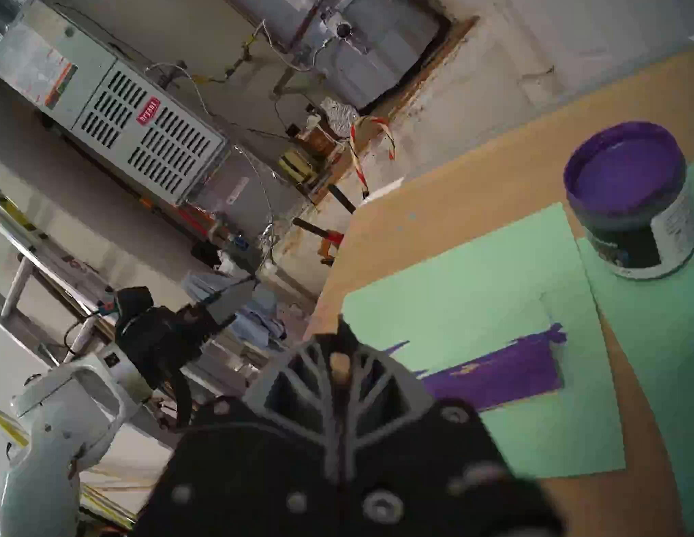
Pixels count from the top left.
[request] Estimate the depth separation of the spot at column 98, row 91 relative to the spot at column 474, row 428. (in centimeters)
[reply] 98.1 cm.
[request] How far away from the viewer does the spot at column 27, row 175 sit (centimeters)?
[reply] 111.1 cm.
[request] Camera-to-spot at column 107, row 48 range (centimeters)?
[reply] 100.1 cm.
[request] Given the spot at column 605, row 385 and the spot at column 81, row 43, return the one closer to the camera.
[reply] The spot at column 605, row 385.
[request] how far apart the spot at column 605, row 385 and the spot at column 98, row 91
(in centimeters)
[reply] 157.6 cm.
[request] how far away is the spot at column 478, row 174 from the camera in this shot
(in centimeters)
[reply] 39.0 cm.
